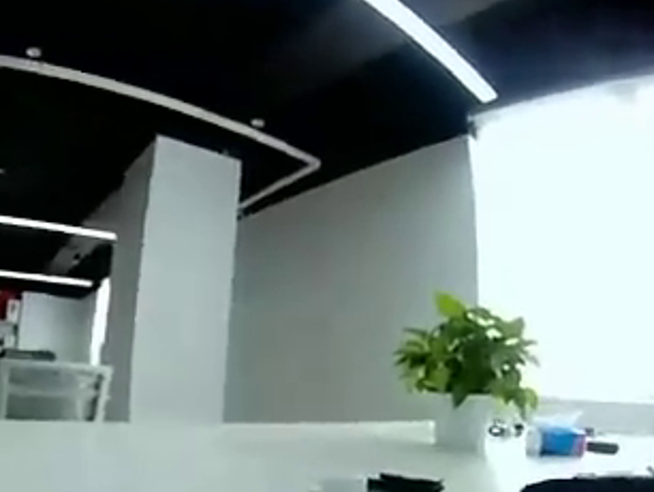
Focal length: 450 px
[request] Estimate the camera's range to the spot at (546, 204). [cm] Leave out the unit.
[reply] 239.6
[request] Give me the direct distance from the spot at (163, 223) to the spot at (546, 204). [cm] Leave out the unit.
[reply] 239.7
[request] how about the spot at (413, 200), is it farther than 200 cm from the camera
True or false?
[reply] true
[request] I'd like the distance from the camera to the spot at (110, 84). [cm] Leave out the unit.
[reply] 259.4
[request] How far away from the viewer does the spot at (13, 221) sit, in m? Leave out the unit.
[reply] 4.065
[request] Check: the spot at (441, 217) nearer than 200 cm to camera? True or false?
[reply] false
